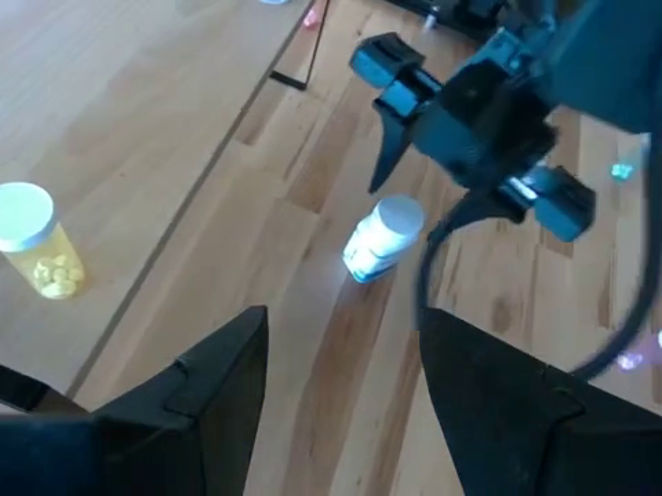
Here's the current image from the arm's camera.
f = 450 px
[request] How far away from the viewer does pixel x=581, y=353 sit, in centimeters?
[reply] Pixel x=581, y=353 sits about 42.8 centimeters away.
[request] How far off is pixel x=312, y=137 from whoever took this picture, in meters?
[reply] Pixel x=312, y=137 sits about 0.475 meters away.
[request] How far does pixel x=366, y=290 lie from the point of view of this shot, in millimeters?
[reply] Around 407 millimeters.
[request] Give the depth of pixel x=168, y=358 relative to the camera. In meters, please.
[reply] Depth: 0.341 meters.
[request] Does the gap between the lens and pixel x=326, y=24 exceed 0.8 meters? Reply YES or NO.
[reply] NO
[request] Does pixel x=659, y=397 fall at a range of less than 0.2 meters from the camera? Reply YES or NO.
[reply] NO
